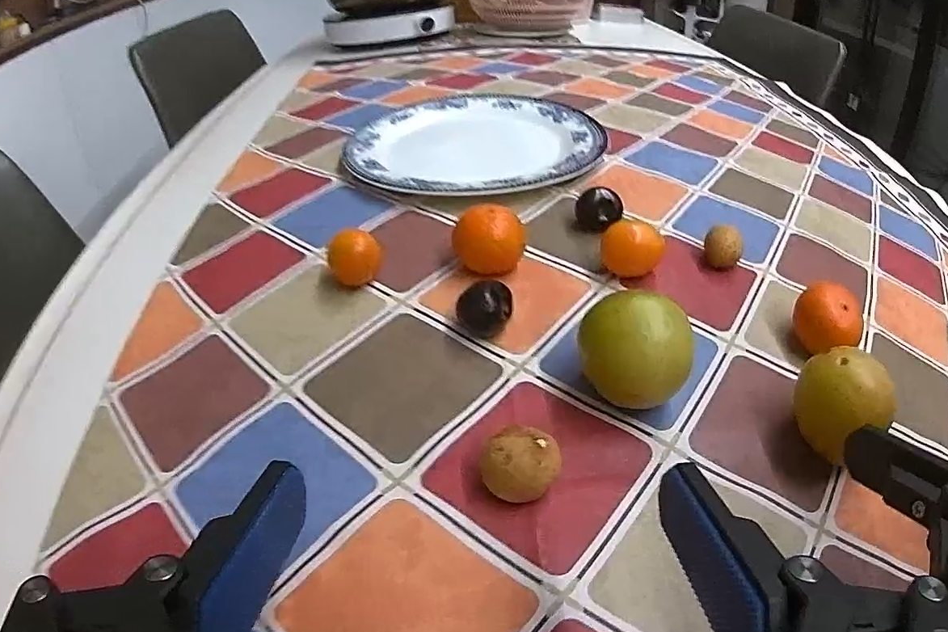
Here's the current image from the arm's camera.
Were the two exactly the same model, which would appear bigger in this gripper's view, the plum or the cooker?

The plum

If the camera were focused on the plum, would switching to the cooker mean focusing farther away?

Yes

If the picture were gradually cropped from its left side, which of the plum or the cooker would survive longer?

The plum

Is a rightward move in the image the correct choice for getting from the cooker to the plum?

Yes

